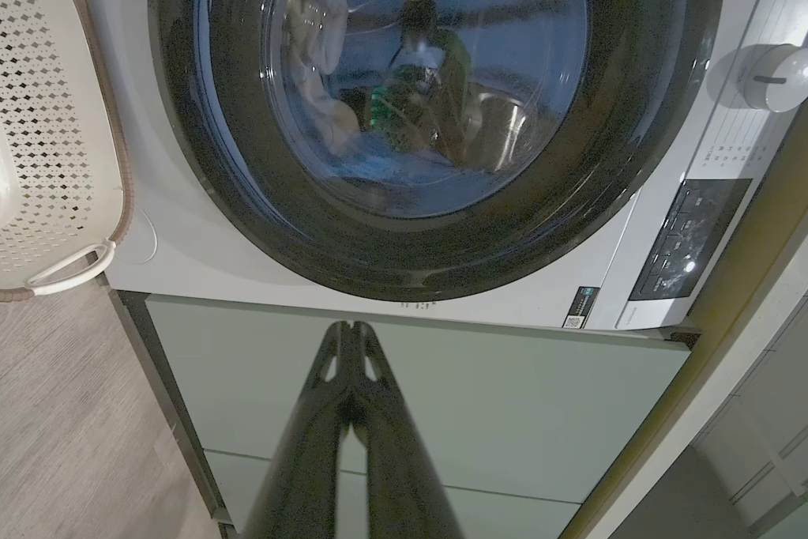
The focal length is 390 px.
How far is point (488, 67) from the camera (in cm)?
36.5
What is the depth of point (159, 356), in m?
0.718
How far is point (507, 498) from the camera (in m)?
0.724
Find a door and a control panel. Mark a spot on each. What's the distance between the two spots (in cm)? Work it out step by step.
Door: at (400, 261), depth ≈ 43.8 cm
Control panel: at (689, 238), depth ≈ 40.9 cm
Difference across the image ≈ 31.4 cm
Depth difference = 43.8 − 40.9 = 2.9 cm
Total distance = √(difference across the image² + depth difference²) = √(31.4² + 2.9²) = 31.5 cm
